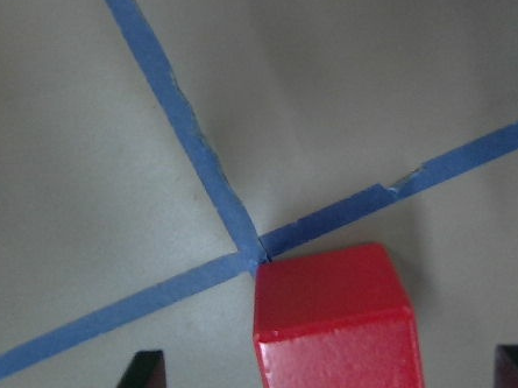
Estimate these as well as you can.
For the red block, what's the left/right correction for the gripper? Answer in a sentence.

That's 0.4 cm to the right.

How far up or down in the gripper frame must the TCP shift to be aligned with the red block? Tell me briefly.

Estimate: 0.1 cm up.

